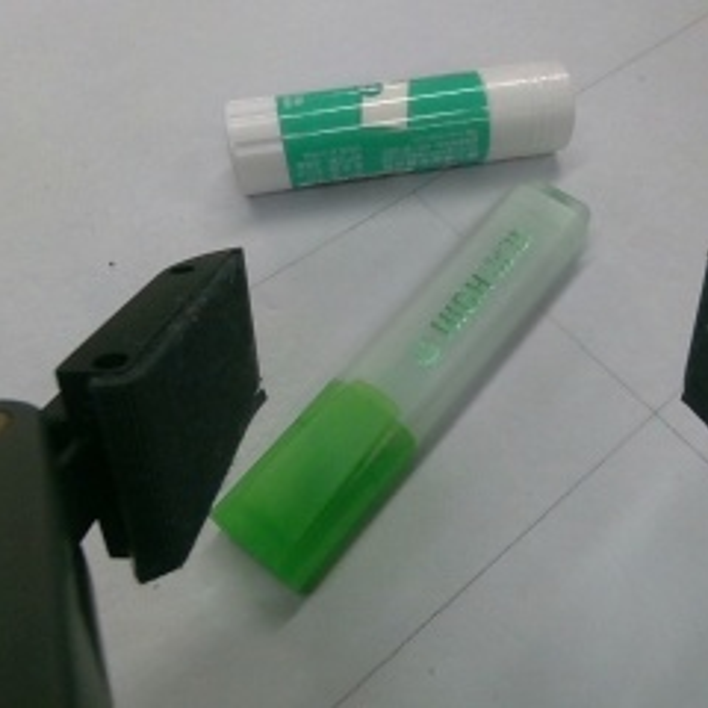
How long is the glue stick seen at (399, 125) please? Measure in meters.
0.095
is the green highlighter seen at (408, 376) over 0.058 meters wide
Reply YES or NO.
NO
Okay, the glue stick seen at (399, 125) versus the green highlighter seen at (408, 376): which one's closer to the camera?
green highlighter
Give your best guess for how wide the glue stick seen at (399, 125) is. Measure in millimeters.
23
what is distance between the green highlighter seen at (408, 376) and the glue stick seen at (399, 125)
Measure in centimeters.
7.2
